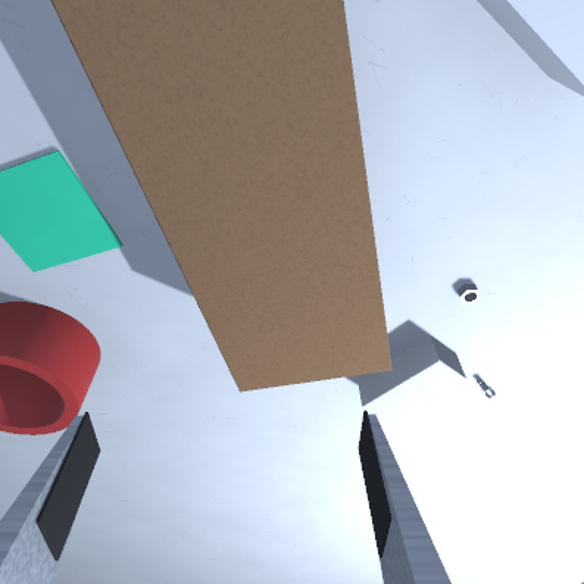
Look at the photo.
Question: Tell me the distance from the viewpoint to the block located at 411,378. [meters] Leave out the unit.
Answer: 0.333

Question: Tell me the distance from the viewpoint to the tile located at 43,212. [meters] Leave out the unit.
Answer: 0.257

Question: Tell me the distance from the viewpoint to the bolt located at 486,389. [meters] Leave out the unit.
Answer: 0.375

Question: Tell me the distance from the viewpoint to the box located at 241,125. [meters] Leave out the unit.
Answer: 0.163

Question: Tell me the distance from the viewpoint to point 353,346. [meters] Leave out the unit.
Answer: 0.250

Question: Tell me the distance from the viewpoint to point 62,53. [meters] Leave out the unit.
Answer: 0.200

